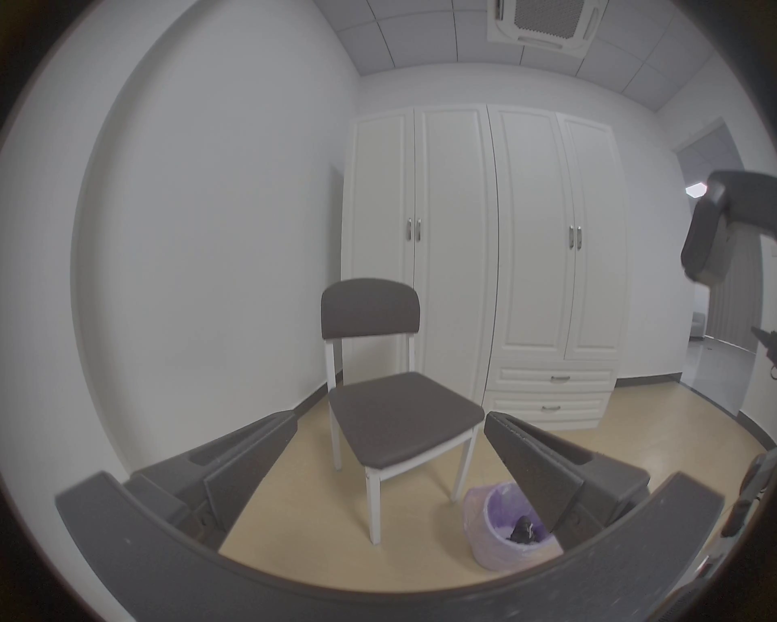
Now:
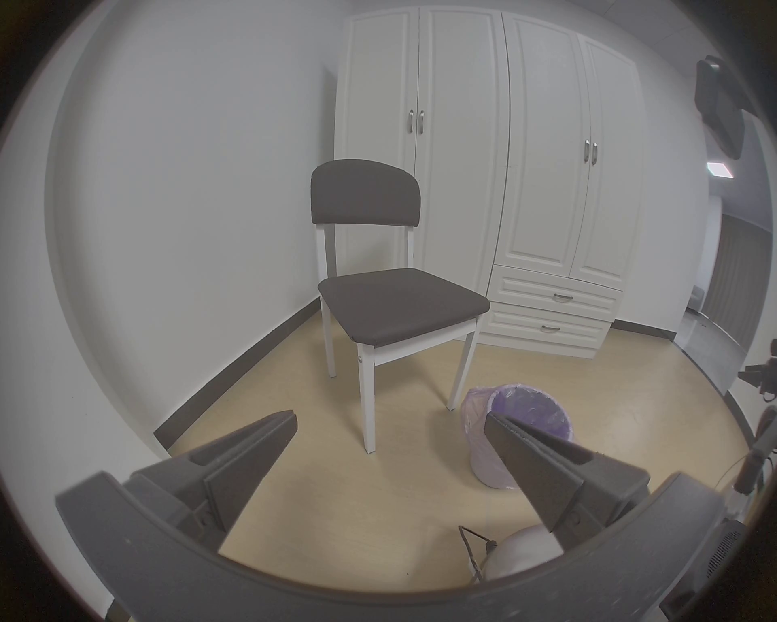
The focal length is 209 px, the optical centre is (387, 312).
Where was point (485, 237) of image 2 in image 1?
[481, 333]
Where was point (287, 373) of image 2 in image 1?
[294, 464]
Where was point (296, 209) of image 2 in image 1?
[306, 304]
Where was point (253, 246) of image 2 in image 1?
[266, 343]
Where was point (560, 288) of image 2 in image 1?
[557, 370]
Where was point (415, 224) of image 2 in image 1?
[416, 330]
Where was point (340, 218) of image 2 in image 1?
[347, 333]
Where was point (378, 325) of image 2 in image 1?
[383, 451]
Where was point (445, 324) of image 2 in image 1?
[442, 442]
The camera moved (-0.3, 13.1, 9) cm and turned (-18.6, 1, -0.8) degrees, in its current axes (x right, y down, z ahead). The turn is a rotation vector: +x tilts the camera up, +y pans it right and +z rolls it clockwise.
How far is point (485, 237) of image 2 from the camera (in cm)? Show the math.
Same point in image 1: (481, 333)
Lens distortion: too large to triangulate
Depth ≈ 86.2 cm
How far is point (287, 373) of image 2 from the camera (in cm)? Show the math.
Same point in image 1: (294, 464)
Lens distortion: too large to triangulate
Depth ≈ 84.1 cm
